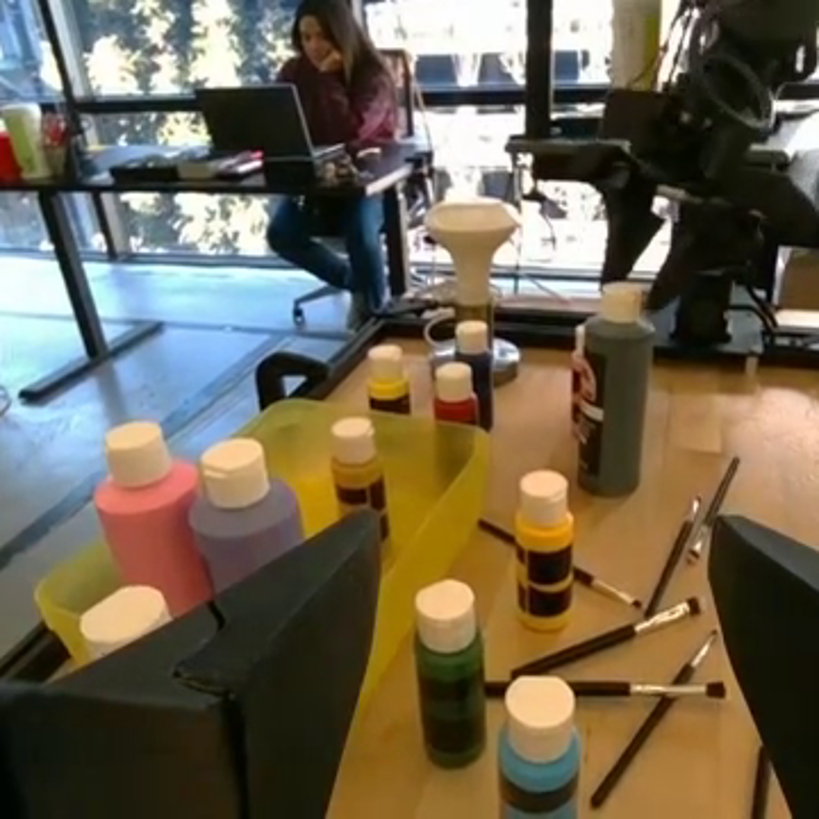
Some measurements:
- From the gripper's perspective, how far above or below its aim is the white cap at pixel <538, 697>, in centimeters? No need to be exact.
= 15 down
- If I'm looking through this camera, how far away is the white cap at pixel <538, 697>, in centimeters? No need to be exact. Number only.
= 29
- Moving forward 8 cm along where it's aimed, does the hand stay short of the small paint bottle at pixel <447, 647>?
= yes
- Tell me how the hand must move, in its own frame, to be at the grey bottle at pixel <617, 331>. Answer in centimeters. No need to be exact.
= 9 to the right, 6 down, 41 forward
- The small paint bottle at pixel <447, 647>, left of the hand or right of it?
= left
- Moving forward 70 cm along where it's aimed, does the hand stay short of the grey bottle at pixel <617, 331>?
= no
